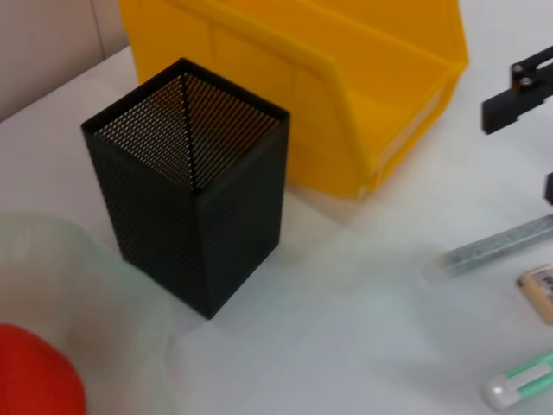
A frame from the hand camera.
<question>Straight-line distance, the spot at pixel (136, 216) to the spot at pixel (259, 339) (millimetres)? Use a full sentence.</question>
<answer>A straight line from the spot at pixel (136, 216) to the spot at pixel (259, 339) would be 99 millimetres long.</answer>
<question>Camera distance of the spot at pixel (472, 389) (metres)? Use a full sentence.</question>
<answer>The spot at pixel (472, 389) sits 0.289 metres from the camera.</answer>
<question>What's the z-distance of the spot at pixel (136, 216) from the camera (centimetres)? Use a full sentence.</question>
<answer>The camera is separated from the spot at pixel (136, 216) by 27.0 centimetres.</answer>
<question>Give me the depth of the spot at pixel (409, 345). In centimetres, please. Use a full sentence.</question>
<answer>The distance between the lens and the spot at pixel (409, 345) is 30.3 centimetres.</answer>
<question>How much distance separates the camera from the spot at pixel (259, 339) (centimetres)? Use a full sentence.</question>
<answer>The spot at pixel (259, 339) has a depth from the camera of 30.1 centimetres.</answer>
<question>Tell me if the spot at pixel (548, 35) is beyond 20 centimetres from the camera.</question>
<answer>Yes</answer>
